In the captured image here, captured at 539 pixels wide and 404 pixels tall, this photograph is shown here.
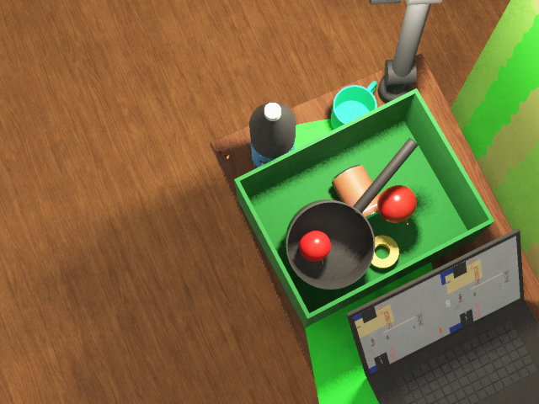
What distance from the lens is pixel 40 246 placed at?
8.641 ft

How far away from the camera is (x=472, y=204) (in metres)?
1.815

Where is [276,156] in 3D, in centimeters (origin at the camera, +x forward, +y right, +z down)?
(179.1, 1.4, -8.8)

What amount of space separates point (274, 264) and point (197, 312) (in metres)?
0.787

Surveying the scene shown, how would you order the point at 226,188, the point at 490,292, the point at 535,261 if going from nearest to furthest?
the point at 490,292 < the point at 535,261 < the point at 226,188

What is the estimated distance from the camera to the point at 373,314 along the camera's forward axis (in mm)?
1713

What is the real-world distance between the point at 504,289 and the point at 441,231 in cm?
17.9

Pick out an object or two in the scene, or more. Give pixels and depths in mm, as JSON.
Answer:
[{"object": "mug", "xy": [352, 103], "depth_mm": 1987}, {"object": "laptop", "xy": [454, 333], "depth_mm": 1864}]

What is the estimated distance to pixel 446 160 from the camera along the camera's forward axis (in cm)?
183.1

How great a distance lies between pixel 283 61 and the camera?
275.9 cm

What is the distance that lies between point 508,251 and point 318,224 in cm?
37.0

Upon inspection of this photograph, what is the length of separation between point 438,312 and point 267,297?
34.30 inches

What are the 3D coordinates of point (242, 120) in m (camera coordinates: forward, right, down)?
(2.716, -0.077, -0.237)

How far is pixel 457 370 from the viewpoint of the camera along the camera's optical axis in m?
1.847

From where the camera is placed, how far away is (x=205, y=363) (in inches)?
100.60

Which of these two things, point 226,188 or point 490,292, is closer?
point 490,292

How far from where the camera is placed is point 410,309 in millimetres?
1748

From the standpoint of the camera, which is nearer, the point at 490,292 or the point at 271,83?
the point at 490,292
